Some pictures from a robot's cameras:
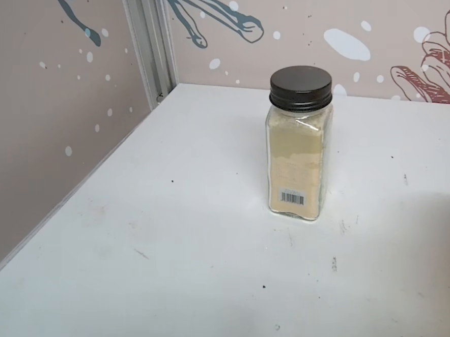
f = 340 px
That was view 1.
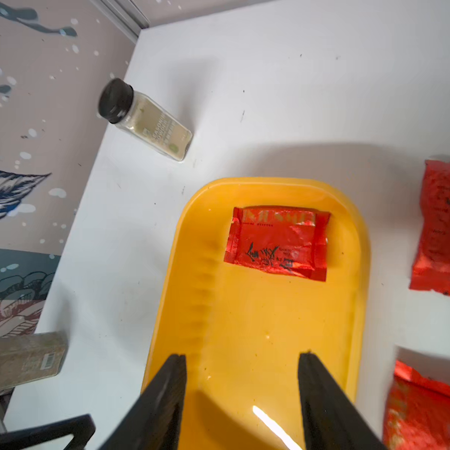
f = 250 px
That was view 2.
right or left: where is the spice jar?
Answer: Left.
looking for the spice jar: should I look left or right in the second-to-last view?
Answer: Right.
